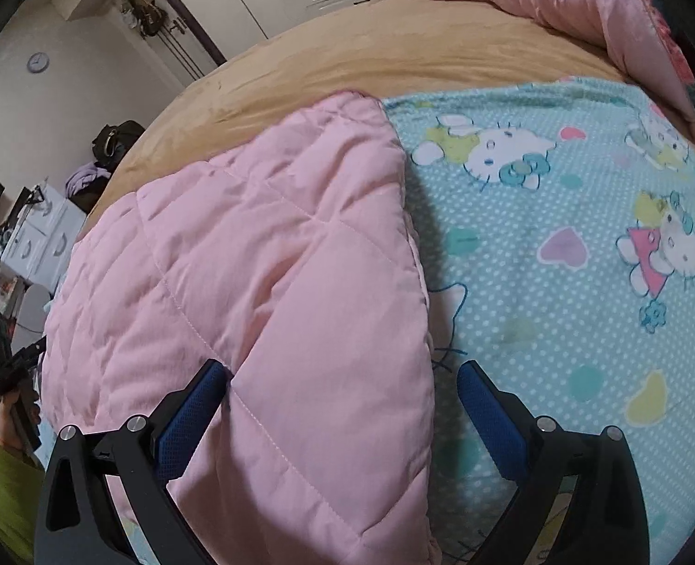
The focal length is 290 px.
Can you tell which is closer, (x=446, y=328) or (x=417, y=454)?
(x=417, y=454)

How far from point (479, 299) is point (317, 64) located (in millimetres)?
554

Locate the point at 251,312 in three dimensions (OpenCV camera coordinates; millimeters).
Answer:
(-41, 13, 115)

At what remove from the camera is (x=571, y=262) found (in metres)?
0.138

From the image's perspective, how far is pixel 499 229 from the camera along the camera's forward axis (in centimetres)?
16.7

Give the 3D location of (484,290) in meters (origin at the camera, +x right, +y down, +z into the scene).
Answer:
(0.081, 0.005, 0.155)

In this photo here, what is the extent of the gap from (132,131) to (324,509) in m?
2.487

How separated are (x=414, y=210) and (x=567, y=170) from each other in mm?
137

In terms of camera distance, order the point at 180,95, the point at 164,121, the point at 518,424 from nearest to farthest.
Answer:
the point at 518,424, the point at 164,121, the point at 180,95

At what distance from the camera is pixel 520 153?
7.34 inches

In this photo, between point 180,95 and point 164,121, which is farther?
point 180,95

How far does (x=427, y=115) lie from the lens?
242mm

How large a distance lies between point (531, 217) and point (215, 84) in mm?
1145

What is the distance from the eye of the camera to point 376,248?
0.375ft

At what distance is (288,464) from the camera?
3.26 inches

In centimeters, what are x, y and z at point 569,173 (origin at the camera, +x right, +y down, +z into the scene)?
(17.6, -8.7, 16.2)

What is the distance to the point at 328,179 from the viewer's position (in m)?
0.139

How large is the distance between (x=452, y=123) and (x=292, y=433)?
27.2 cm

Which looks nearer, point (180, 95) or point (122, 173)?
point (122, 173)

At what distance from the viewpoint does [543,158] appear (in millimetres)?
177

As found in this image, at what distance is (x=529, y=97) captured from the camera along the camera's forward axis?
21.2cm

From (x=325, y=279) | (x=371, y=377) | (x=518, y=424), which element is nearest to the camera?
(x=518, y=424)

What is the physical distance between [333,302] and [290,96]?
426 millimetres
